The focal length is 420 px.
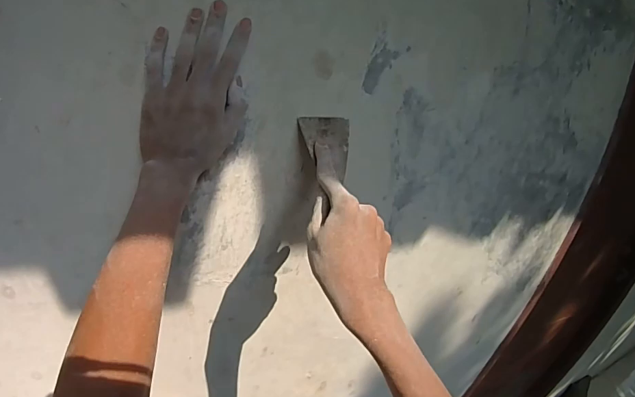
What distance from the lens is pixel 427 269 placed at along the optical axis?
2.189 feet

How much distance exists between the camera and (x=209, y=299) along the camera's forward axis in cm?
53.1

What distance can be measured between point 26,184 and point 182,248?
0.195 meters

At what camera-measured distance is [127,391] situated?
196 mm

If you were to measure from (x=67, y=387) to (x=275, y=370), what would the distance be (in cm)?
54.8

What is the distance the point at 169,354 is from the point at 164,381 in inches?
2.89

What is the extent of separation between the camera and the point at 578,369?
1.741 metres

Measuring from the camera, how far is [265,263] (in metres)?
0.533

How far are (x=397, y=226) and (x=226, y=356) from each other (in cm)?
32.7

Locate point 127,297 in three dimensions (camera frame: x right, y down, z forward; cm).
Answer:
(-11.9, 6.2, 24.2)

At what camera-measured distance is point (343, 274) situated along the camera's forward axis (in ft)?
1.168

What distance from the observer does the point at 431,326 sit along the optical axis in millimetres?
773

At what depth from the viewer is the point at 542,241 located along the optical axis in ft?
2.588

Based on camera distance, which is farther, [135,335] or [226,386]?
[226,386]

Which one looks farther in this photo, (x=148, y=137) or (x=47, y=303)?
(x=47, y=303)

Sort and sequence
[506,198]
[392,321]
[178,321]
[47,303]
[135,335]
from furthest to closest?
1. [506,198]
2. [178,321]
3. [47,303]
4. [392,321]
5. [135,335]

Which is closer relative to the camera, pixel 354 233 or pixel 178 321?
pixel 354 233

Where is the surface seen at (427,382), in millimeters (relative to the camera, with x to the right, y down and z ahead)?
(103, 157, 337)

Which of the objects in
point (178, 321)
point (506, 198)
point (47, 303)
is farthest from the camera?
point (506, 198)

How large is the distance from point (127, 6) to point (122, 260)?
218 mm

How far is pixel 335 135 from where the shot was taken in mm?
449

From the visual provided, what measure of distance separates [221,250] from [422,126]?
291 millimetres

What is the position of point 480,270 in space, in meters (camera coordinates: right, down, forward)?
(0.311, 0.126, 0.744)
